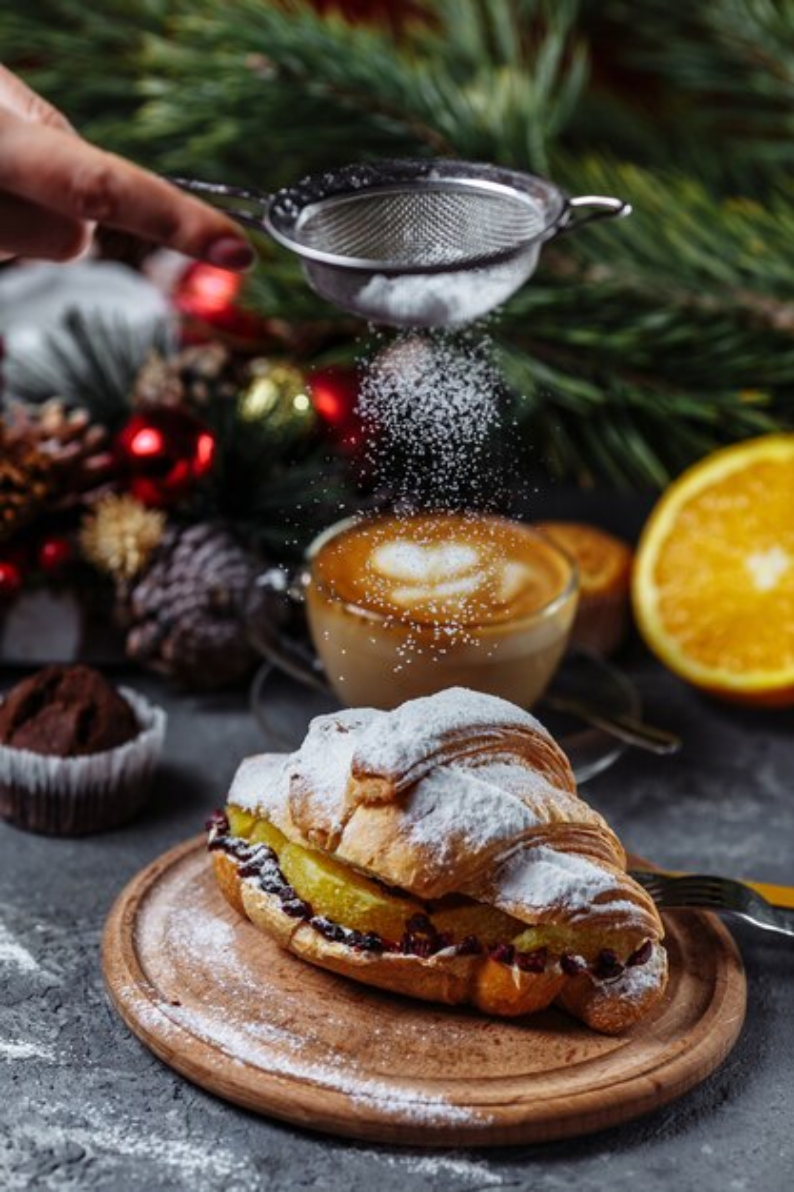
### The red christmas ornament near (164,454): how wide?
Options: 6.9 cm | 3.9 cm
3.9 cm

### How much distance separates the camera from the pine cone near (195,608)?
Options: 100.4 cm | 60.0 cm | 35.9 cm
100.4 cm

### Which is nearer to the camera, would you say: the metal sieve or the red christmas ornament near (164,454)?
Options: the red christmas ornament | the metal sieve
the metal sieve

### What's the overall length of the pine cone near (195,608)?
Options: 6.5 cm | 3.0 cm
6.5 cm

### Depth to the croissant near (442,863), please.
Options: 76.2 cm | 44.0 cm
76.2 cm

